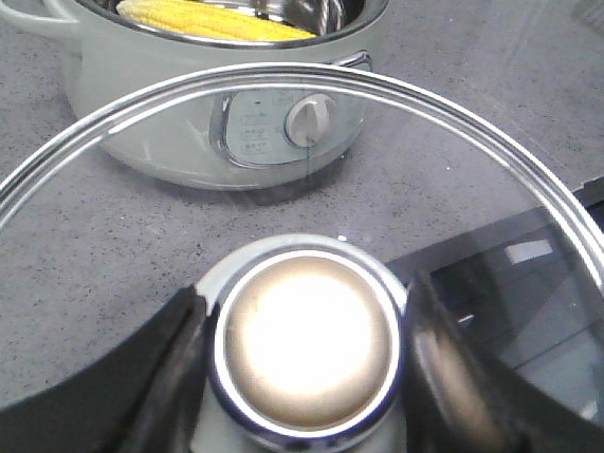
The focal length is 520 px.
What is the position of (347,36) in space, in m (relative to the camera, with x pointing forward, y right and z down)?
(0.327, 0.029, -0.121)

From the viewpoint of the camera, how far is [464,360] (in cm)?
9.0

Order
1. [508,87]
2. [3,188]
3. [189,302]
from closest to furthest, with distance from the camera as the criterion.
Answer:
[189,302] → [3,188] → [508,87]

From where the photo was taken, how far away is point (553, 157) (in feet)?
1.58

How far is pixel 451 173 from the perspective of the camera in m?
0.45

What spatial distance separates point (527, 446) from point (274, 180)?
323mm

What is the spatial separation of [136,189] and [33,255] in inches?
3.31

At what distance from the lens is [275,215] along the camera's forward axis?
394 millimetres

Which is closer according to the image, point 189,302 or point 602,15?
point 189,302

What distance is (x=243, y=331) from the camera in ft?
0.37

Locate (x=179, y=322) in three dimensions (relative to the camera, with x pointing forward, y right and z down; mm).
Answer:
(100, -23, 18)

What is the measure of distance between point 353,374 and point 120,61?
0.27 metres

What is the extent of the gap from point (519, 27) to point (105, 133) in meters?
0.64

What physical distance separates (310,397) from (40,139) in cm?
38.9

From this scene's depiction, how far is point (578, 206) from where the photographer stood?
0.584 ft

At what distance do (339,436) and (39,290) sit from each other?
0.28 metres

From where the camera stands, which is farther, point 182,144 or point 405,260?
point 405,260

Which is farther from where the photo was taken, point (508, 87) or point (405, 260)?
point (508, 87)

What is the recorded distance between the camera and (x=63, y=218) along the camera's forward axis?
36.9 cm

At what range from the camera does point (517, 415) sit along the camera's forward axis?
2.88 inches

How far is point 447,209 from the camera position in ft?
1.38

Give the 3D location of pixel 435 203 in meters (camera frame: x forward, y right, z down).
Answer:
(0.426, 0.110, -0.019)

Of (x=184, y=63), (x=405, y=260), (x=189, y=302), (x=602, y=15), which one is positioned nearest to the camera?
(x=189, y=302)
